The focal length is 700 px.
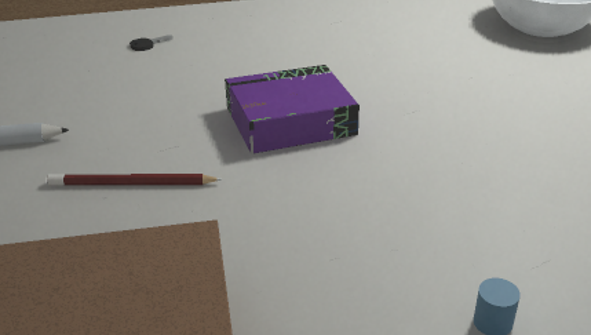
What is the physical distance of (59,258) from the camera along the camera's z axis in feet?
1.14

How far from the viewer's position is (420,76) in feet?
2.01

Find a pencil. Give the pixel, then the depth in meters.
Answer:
(127,179), 0.476 meters

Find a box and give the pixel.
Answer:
[291,108]

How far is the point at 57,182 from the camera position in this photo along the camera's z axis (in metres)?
0.48

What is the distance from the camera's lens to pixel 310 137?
1.700 ft

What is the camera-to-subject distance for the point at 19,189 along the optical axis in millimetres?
479

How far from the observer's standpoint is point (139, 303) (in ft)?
1.05

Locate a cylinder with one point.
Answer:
(496, 306)
